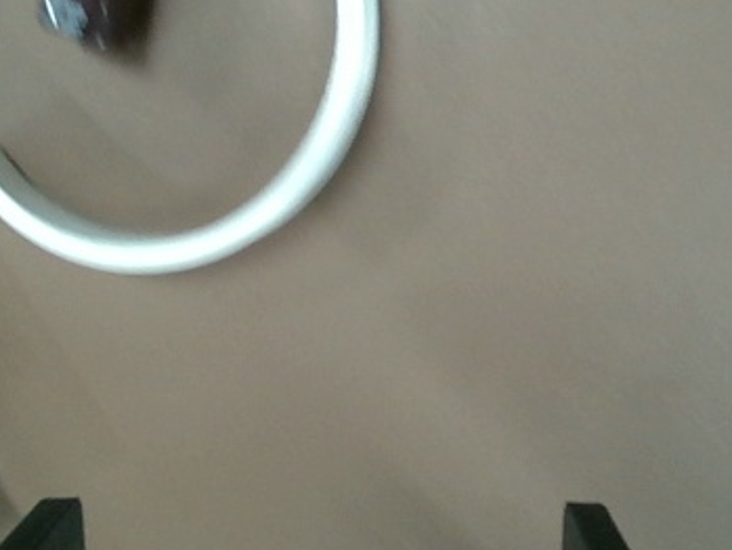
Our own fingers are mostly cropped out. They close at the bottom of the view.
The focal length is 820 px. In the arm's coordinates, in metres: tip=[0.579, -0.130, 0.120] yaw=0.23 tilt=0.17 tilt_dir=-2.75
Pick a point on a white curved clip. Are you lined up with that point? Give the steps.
White curved clip: pixel (305, 168)
Going straight down, the gripper lands at: (404, 373)
Error right in the image ~ -0.028 m
Error up in the image ~ 0.072 m
Image right, in the arm's axes = (cos(yaw), sin(yaw)) = (cos(0.23), sin(0.23)) = (0.974, 0.228)
Image up, in the arm's axes = (-sin(yaw), cos(yaw)) = (-0.228, 0.974)
Move = error right * image right + error up * image up = -0.028 * (0.974, 0.228) + 0.072 * (-0.228, 0.974) = (-0.044, 0.064) m
Goal = tip + move = (0.579, -0.130) + (-0.044, 0.064) = (0.535, -0.066) m
Length of the move = sqrt((-0.044)**2 + 0.064**2) = 0.078 m
Lined up (within 0.02 m)? 0.078 >= 0.02, so no
